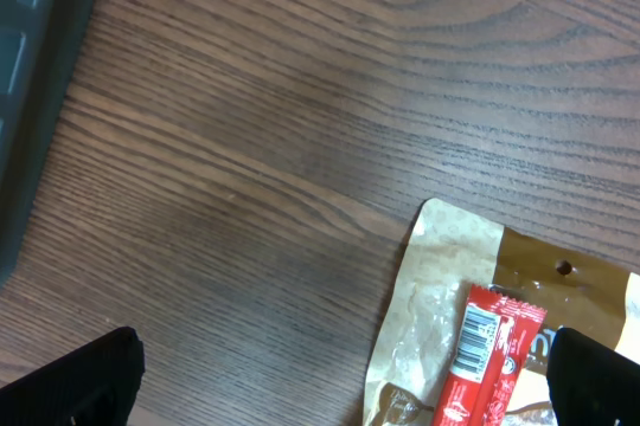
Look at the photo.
Tell me the end-effector-frame translation to the red wrapper near [480, 354]. In cm, please. Count right and down and forward as positive.
=> +6.4, +6.1, +5.7
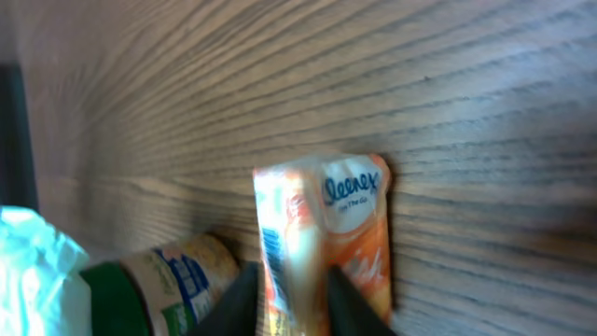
Tell me the end-effector-frame translation to the orange tissue pack near [354, 224]. In cm, please. Positive means right and down and forward.
=> +2.0, -1.1, +1.4
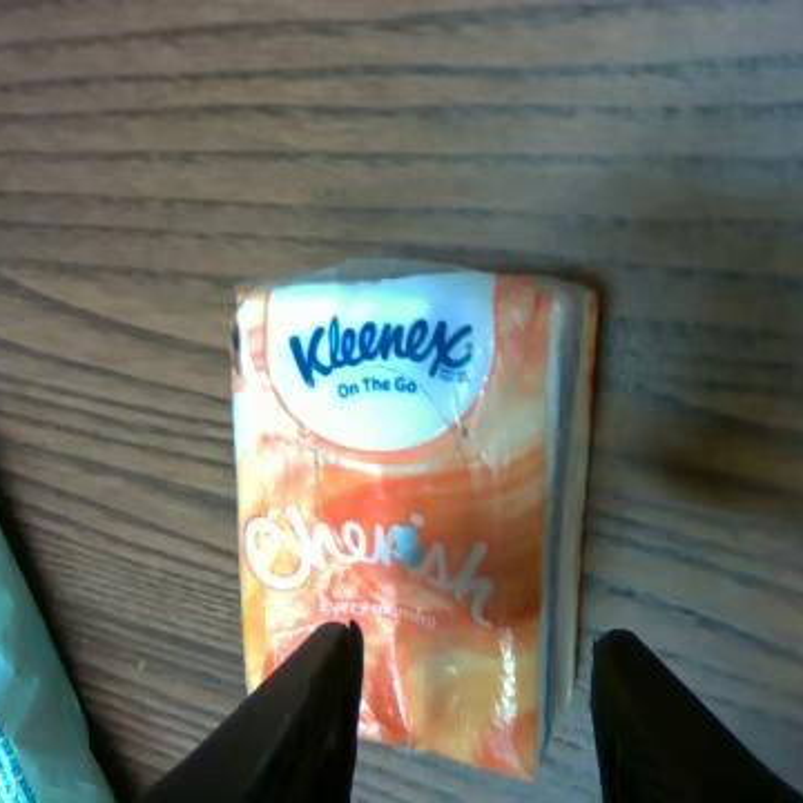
Tell me the end-effector-frame translation to the orange Kleenex tissue pack near [411, 514]. In cm, please. Count right and down and forward as positive.
=> -1.0, -1.3, +1.6
